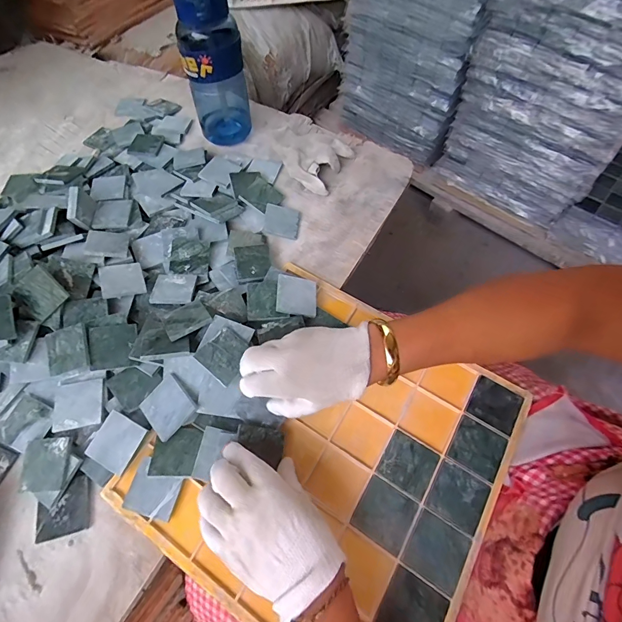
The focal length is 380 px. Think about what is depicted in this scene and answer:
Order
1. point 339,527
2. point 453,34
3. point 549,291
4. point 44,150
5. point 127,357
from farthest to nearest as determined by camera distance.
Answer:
point 453,34, point 44,150, point 127,357, point 339,527, point 549,291

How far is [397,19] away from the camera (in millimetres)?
853

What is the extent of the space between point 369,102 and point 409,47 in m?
0.17

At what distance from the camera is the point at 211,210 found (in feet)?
1.62

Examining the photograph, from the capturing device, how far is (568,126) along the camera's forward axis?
2.602 ft

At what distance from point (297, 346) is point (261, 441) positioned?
0.11 metres

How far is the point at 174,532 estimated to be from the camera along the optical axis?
14.22 inches

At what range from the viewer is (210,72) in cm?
48.4

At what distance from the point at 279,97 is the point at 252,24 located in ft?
0.57

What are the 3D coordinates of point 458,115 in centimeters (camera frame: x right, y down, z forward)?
(36.7, -49.2, 94.2)

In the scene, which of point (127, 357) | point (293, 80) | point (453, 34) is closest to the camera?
point (127, 357)

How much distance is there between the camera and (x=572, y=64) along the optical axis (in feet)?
2.36

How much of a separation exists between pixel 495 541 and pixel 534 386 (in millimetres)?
170

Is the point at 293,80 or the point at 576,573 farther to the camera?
the point at 293,80

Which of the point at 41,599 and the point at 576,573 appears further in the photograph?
the point at 41,599

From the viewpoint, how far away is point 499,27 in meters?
0.77

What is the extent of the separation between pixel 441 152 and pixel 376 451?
91.8 centimetres

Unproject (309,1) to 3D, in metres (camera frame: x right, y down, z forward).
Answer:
(-0.005, -0.791, 0.928)

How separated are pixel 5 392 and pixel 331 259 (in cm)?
40.6

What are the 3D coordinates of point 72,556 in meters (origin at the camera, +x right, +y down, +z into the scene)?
(-0.225, 0.230, 0.354)

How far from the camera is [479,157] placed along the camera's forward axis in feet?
3.23

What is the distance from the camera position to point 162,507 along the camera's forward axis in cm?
36.2

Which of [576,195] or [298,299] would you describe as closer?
[298,299]
